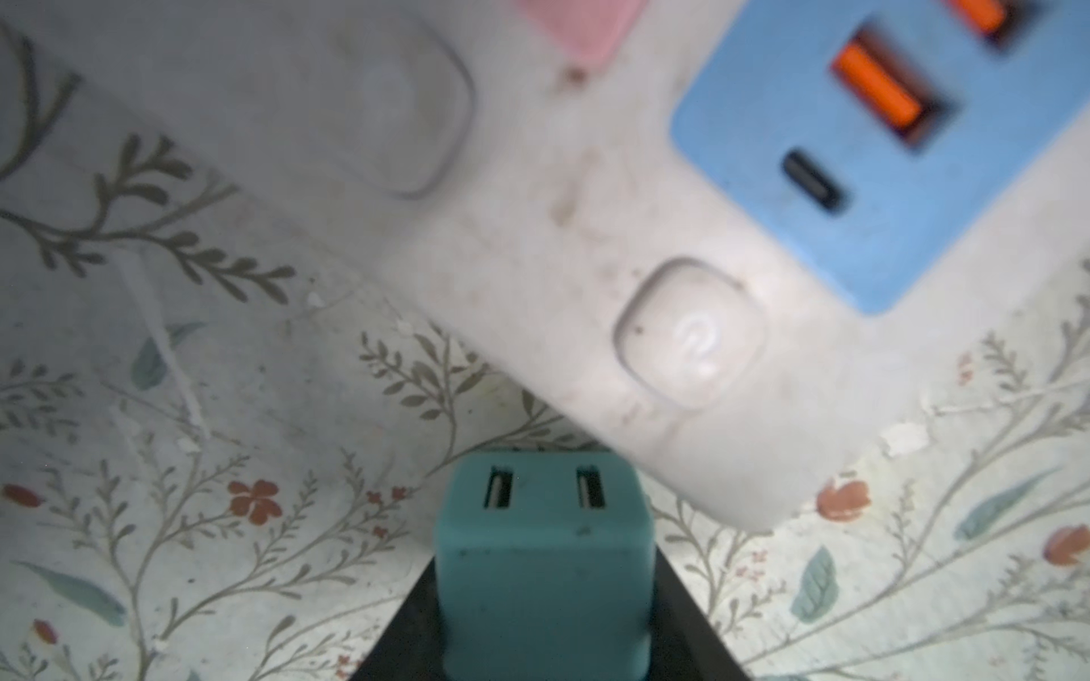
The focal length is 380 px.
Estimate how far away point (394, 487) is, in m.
0.09
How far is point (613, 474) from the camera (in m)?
0.08
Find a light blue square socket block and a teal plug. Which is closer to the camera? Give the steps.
Light blue square socket block: pixel (766, 103), depth ≈ 4.1 cm
Teal plug: pixel (546, 526), depth ≈ 6.9 cm
Compare the depths: 4.1 < 6.9
Closer to the camera: light blue square socket block
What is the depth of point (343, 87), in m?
0.04
